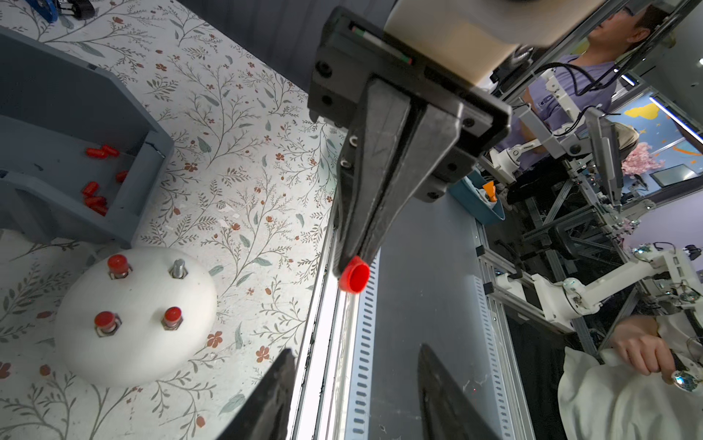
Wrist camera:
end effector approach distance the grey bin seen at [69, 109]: 253 mm
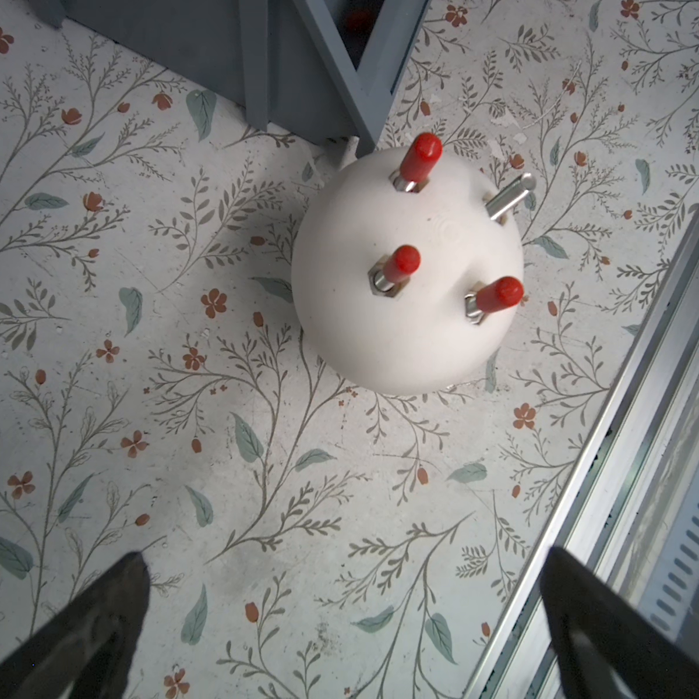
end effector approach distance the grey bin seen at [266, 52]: 180 mm
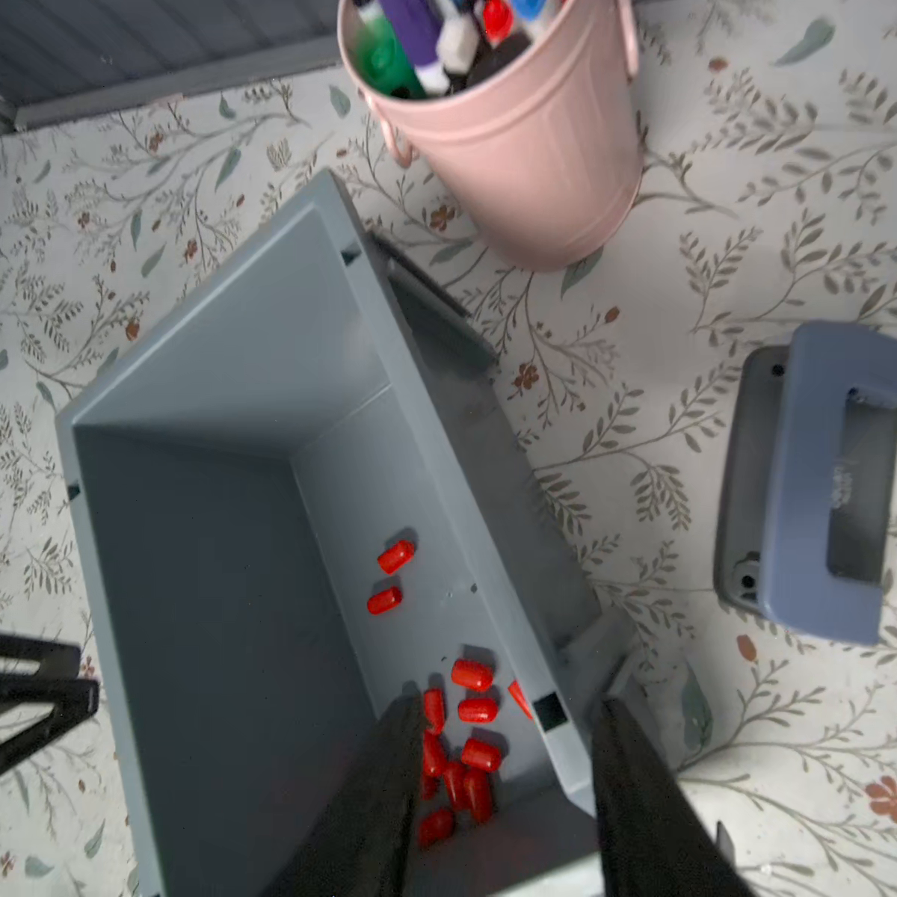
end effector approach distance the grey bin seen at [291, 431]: 186 mm
